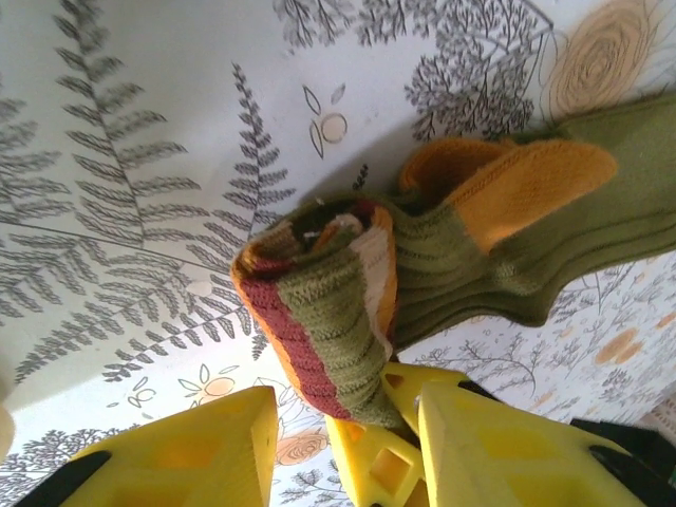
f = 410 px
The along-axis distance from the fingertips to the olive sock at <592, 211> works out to 8.1 centimetres.
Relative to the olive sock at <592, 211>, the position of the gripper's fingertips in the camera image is lower.
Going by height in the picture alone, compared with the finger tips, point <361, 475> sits lower.
